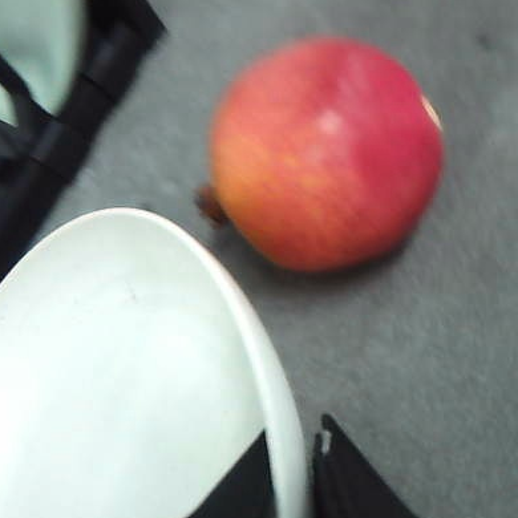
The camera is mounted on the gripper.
- Judging by the image, how wide do you think the pomegranate is?
- about 3.0 inches
- In this picture, how far from the camera is the white plate?
- about 7.8 inches
- Checking: how far is the pomegranate from my camera right now?
- about 7.0 inches
